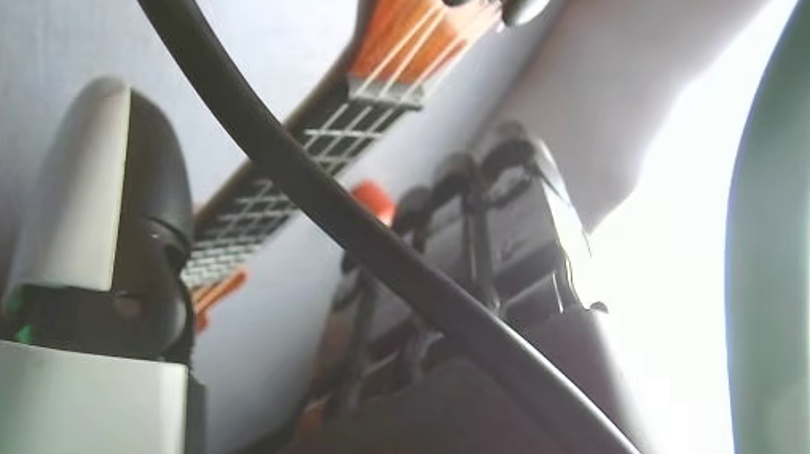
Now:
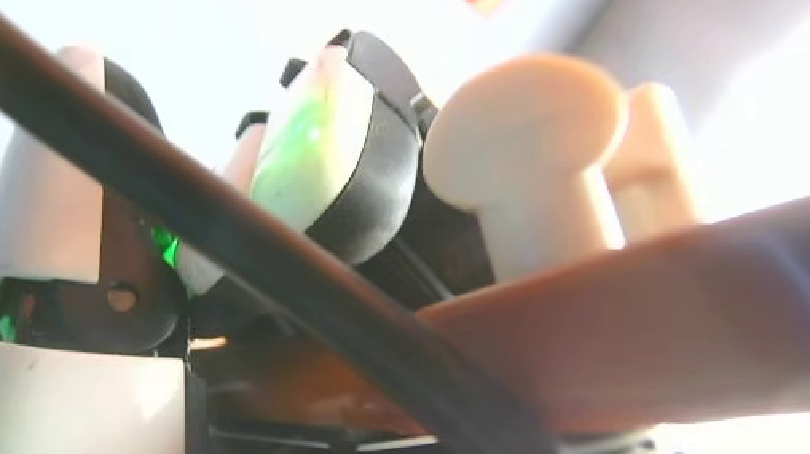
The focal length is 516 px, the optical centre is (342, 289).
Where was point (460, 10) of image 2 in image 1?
hidden
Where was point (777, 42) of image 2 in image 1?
[693, 56]
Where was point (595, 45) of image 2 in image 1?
[540, 70]
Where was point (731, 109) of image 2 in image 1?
[661, 115]
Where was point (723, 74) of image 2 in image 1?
[651, 86]
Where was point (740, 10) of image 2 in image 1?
[660, 31]
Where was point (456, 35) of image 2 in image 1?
hidden
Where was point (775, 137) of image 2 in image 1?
[702, 137]
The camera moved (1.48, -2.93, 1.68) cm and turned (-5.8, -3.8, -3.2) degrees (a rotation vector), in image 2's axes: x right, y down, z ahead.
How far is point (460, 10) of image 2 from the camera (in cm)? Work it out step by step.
Same point in image 1: hidden, so can't triangulate
Depth: about 25.3 cm
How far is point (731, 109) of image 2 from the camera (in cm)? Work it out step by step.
Same point in image 1: (661, 115)
Lens distortion: small
Without the rotation = (661, 115) rotated by (5.8, 3.8, 3.2) degrees = (736, 66)
Disparity in y = 66 - 109 = -43 px
Pixels from centre = 66 - 289 = -223 px
Depth = (focal length * move down - pixels from centre * move ahead) / disparity = (516 * (-2.93) - (-223) * 1.68) / (-43) = (-1511.88 - (-374.64)) / (-43) = -1137.24 / (-43) = 26.4 cm
